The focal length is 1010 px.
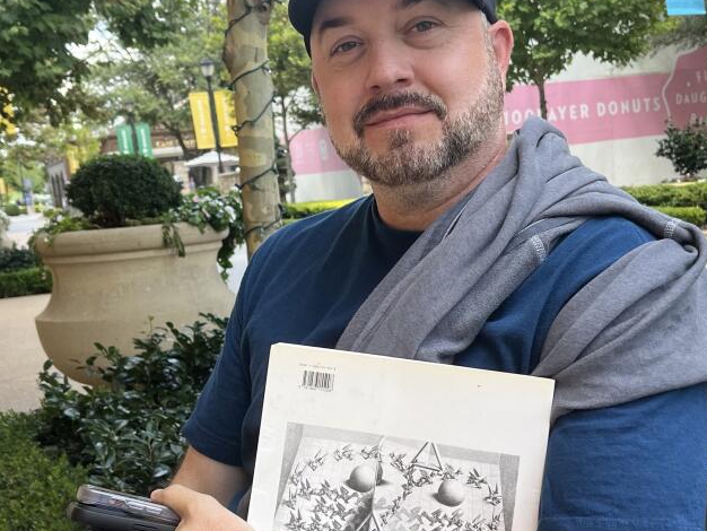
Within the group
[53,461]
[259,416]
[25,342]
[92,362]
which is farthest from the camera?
[25,342]

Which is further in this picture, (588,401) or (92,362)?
(92,362)

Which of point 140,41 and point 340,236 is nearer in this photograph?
point 340,236

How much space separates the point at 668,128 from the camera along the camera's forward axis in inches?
993

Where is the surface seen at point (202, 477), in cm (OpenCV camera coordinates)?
(-29, 41, 197)

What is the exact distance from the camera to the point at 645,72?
2757 centimetres

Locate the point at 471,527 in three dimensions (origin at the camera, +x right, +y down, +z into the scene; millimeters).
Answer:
(168, 371, 1412)

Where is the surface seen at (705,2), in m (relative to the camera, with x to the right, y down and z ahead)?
(5.10, -3.80, 14.58)

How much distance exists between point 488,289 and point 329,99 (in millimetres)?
575

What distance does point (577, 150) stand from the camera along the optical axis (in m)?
27.2

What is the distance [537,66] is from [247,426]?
22577 mm

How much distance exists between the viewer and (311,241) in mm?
2019

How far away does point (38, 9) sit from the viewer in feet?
40.5

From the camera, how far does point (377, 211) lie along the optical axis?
1905 mm

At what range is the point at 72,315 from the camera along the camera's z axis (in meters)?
5.66

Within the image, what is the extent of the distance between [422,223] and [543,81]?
2342 centimetres

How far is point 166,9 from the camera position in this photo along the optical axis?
13520 mm

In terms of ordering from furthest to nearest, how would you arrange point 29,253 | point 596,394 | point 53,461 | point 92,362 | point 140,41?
point 29,253 → point 140,41 → point 92,362 → point 53,461 → point 596,394

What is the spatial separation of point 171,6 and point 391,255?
12.4m

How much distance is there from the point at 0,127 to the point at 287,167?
16.5m

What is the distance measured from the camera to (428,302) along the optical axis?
60.8 inches

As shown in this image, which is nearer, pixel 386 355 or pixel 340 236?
pixel 386 355

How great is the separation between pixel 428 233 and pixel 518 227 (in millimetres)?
179
